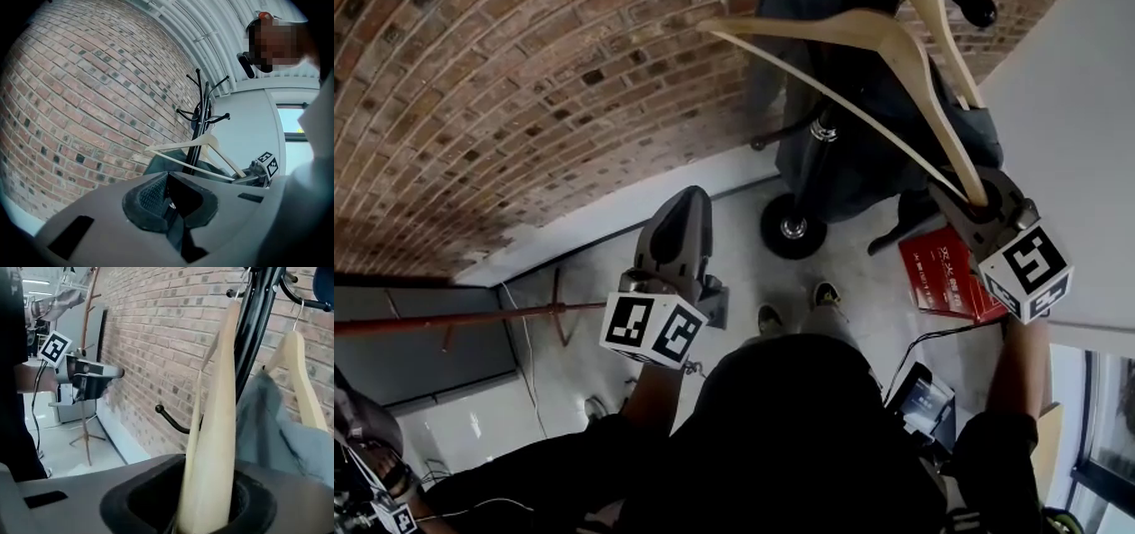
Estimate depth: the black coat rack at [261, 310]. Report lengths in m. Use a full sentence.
The z-distance from the camera to the black coat rack at [261, 310] is 0.149 m.
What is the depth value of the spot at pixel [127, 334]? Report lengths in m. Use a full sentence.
The camera depth at the spot at pixel [127, 334] is 1.071 m.
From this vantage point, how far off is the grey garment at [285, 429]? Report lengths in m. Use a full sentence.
The grey garment at [285, 429] is at a depth of 0.090 m.
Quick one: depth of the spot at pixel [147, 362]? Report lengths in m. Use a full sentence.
The distance from the camera to the spot at pixel [147, 362] is 0.890 m.
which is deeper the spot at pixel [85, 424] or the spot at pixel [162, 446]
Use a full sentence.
Between the spot at pixel [85, 424] and the spot at pixel [162, 446], the more distant from the lens is the spot at pixel [85, 424].
